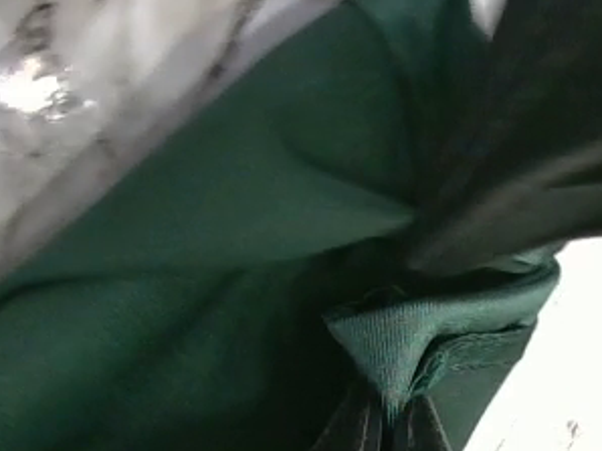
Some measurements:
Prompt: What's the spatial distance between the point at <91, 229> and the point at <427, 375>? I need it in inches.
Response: 2.3 inches

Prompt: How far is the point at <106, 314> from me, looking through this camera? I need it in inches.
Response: 4.5 inches

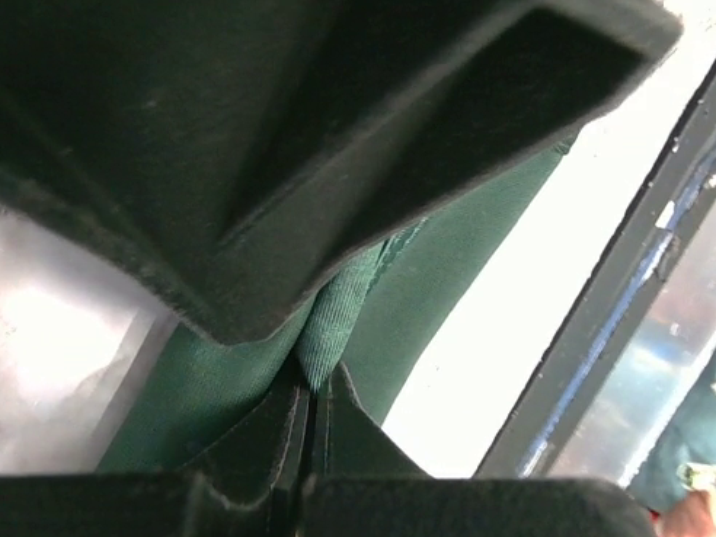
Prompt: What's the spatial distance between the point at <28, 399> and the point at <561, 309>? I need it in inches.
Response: 9.5 inches

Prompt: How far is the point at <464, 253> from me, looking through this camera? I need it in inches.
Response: 6.1 inches

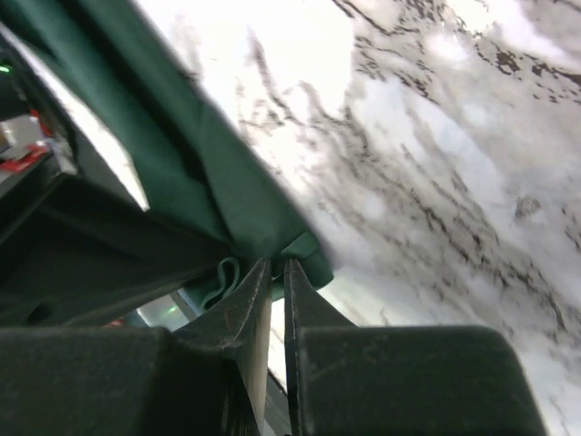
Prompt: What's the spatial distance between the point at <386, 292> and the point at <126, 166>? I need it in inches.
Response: 9.9 inches

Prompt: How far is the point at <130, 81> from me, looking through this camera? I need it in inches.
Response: 6.9 inches

